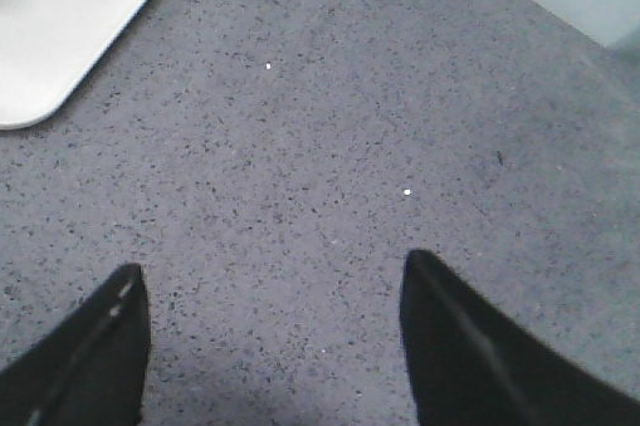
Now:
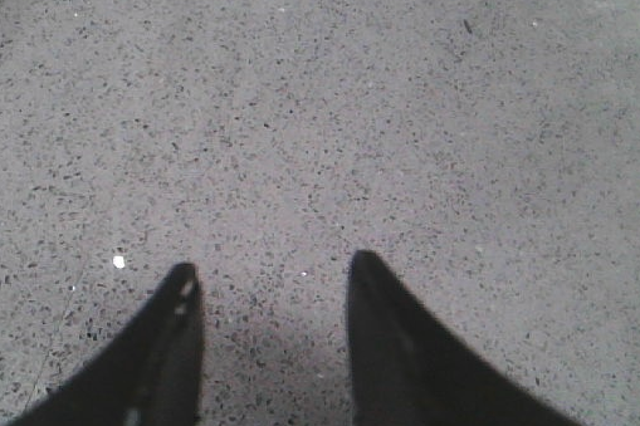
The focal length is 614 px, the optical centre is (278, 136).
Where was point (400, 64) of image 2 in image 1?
[436, 180]
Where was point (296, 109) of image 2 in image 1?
[340, 201]
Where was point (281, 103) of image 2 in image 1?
[329, 193]
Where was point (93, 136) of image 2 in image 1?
[170, 189]
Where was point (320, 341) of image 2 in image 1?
[327, 414]
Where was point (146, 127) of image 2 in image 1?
[214, 191]
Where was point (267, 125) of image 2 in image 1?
[314, 210]
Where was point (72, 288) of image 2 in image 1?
hidden
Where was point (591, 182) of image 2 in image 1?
[584, 323]
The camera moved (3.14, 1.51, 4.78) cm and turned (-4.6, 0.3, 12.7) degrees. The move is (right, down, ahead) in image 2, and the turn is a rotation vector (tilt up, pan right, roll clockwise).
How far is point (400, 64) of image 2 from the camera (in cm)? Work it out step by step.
In image 1: (436, 180)
Lens distortion: small
Corrected for the turn = (436, 180) rotated by (4.6, -0.3, -12.7) degrees = (433, 96)
Disparity in x = 433 - 400 = 33 px
Pixels from centre = 433 - 278 = 155 px
Depth = (focal length × move right - pixels from centre × move ahead) / disparity = (614 × 3.14 - 155 × 4.78) / 33 = (1927.96 - 740.9) / 33 = 1187.06 / 33 = 36.0 cm
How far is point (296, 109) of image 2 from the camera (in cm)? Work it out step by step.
In image 1: (340, 201)
Lens distortion: small
Corrected for the turn = (340, 201) rotated by (4.6, -0.3, -12.7) degrees = (344, 137)
Disparity in x = 344 - 296 = 48 px
Pixels from centre = 344 - 278 = 66 px
Depth = (focal length × move right - pixels from centre × move ahead) / disparity = (614 × 3.14 - 66 × 4.78) / 48 = (1927.96 - 315.48) / 48 = 1612.48 / 48 = 33.6 cm
